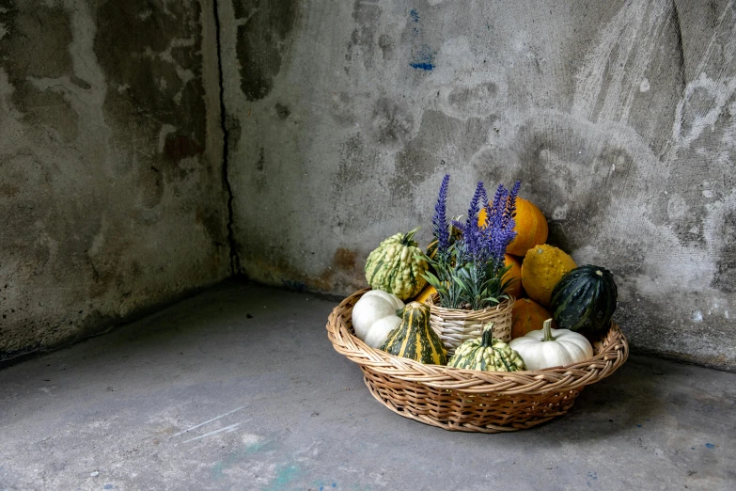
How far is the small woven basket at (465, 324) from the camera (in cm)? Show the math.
Endpoints: (425, 301), (515, 301)
Real size ≈ 33.3 cm
Size in the image = 515 - 425 = 90 px
Focal length ≈ 610 px
Distance from the camera = focal length · real size / size in the image = 610 · 33.3 / 90 = 225.7 cm
